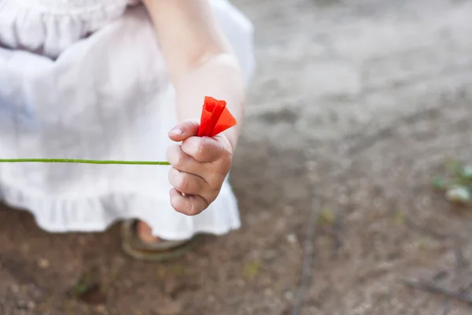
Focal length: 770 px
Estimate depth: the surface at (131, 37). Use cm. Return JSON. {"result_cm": 78}
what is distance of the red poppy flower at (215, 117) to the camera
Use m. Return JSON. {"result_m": 0.54}
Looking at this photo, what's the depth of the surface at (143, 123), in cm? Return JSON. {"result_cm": 80}
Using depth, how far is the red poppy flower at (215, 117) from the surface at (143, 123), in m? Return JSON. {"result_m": 0.27}
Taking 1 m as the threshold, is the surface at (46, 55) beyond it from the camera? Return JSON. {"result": false}
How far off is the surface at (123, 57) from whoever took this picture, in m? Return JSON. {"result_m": 0.77}
